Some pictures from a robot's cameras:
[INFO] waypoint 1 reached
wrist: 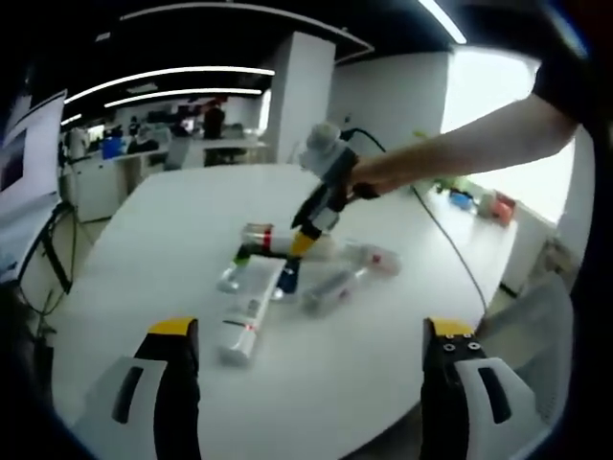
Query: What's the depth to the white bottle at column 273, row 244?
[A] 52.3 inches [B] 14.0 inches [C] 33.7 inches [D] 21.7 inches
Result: B
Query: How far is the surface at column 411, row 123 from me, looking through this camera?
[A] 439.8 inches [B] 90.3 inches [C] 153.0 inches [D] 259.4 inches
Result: B
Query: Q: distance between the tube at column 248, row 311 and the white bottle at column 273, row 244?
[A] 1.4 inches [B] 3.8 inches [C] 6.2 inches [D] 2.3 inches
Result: C
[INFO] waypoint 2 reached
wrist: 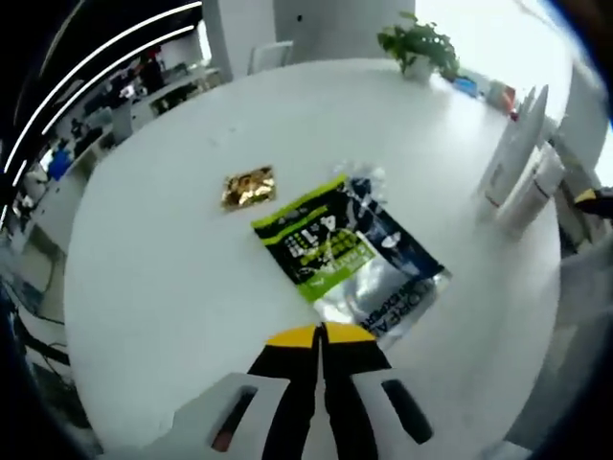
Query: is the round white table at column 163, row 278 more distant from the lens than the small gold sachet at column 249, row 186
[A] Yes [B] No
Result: B
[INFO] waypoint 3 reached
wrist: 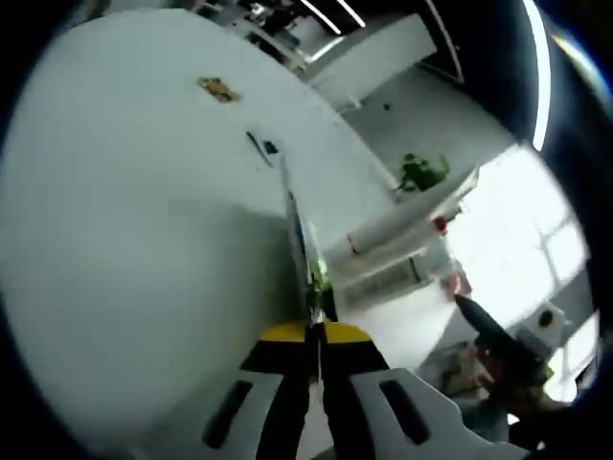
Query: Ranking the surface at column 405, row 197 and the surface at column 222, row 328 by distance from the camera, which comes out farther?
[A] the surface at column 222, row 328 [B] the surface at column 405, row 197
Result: B
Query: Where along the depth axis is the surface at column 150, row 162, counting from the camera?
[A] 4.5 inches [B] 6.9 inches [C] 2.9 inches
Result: A
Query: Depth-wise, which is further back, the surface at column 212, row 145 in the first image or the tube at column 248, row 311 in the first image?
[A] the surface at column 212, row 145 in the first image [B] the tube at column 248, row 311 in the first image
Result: A
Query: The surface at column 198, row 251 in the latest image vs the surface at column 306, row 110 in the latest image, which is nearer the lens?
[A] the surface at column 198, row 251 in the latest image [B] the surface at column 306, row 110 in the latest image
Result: A
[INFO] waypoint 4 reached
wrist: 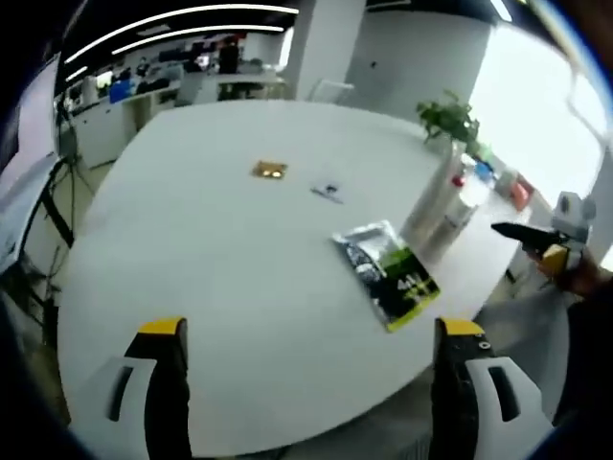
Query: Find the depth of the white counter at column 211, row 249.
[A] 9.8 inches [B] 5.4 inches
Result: A
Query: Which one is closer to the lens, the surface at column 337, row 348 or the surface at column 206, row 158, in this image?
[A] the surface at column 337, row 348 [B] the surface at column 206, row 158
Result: A
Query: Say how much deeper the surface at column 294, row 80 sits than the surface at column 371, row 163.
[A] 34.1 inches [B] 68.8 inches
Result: B
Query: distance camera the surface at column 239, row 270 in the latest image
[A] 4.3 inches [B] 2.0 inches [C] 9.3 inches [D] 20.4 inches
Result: C
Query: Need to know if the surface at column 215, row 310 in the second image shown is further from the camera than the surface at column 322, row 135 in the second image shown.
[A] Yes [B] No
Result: B
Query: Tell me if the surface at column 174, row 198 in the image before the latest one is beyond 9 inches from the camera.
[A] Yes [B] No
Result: B
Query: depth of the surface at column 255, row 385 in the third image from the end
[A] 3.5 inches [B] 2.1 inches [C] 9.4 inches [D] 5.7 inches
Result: B
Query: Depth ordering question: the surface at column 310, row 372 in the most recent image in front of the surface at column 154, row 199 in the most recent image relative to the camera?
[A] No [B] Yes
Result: B
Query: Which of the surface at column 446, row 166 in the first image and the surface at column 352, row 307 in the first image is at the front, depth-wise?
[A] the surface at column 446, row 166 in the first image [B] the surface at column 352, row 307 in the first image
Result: A
